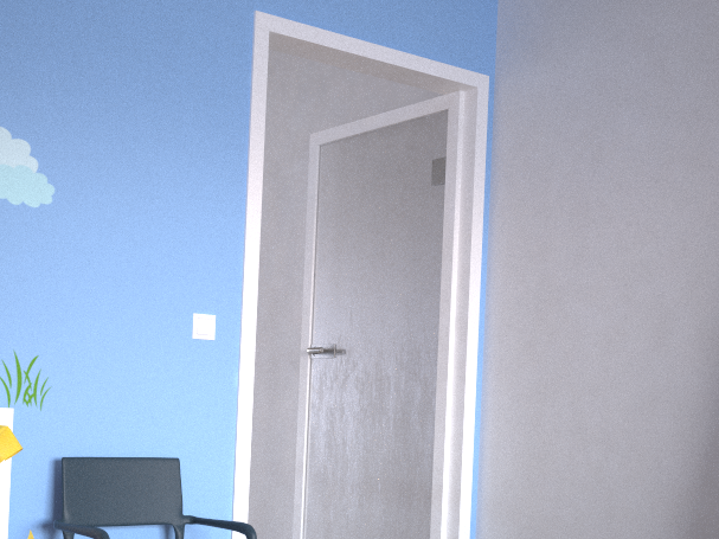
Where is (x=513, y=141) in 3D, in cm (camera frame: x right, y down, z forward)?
(57, -47, 404)

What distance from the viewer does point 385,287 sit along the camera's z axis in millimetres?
4334

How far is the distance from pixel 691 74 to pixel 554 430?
1237 mm

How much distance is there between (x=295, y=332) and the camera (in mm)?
5086

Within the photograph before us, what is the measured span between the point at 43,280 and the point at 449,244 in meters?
1.65

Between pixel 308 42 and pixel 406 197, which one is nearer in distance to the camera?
pixel 308 42

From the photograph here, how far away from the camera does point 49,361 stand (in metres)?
3.00

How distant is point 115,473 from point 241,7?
1553 millimetres

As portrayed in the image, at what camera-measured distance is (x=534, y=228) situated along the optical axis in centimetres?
389

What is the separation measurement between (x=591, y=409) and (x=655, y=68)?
1.12 m

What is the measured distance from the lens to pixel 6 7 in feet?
9.94

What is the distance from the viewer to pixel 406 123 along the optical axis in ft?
14.3

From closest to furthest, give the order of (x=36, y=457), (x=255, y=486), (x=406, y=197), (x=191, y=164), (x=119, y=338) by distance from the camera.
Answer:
(x=36, y=457) → (x=119, y=338) → (x=191, y=164) → (x=406, y=197) → (x=255, y=486)

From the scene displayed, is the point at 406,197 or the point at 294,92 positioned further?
the point at 294,92

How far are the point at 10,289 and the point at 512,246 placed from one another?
1866 mm

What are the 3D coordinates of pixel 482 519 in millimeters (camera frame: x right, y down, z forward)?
(467, 940, 3913)

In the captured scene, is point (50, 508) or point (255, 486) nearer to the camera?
point (50, 508)

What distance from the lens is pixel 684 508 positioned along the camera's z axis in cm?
323

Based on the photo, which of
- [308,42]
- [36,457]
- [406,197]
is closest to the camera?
[36,457]

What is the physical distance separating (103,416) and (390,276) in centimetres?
158

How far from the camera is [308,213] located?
4.77 metres

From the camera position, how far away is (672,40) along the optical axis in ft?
11.5

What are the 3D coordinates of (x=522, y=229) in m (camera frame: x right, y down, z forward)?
(0.60, -0.14, 3.93)
